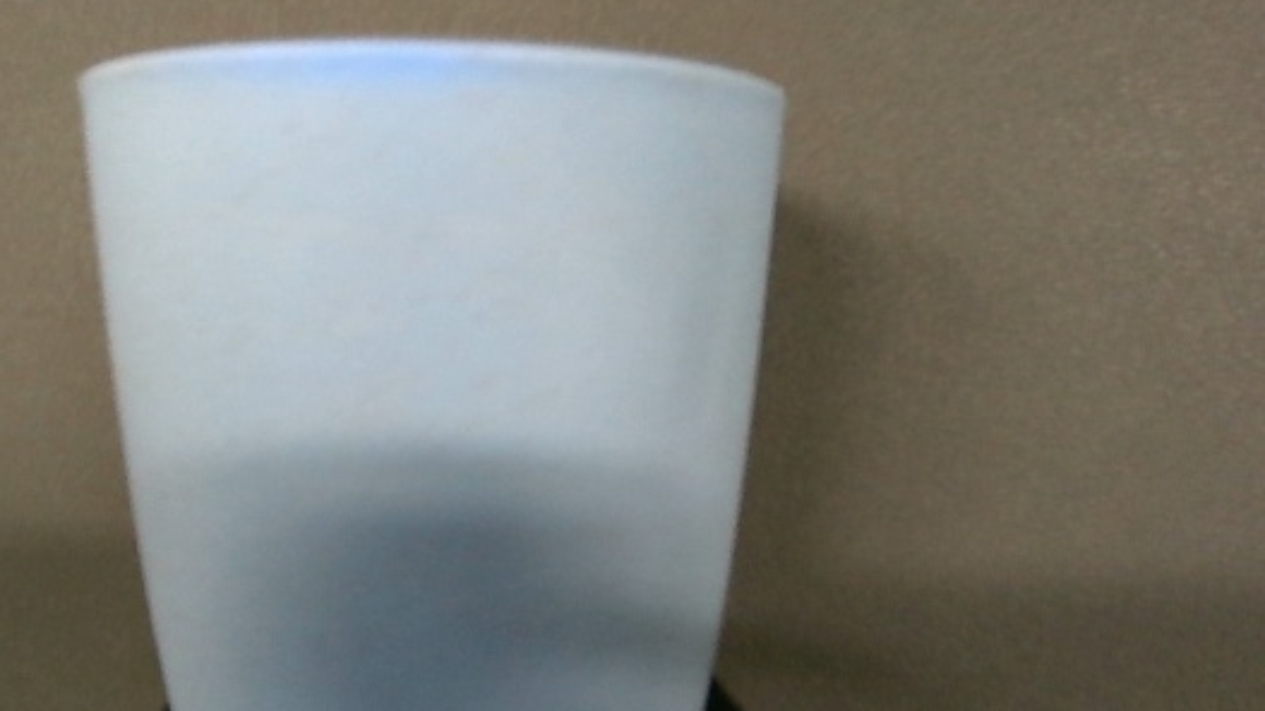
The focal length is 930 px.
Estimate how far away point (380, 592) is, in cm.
8.6
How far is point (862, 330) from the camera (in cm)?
14.4
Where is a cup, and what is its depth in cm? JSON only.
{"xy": [435, 287], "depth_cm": 7.8}
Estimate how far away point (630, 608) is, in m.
0.093
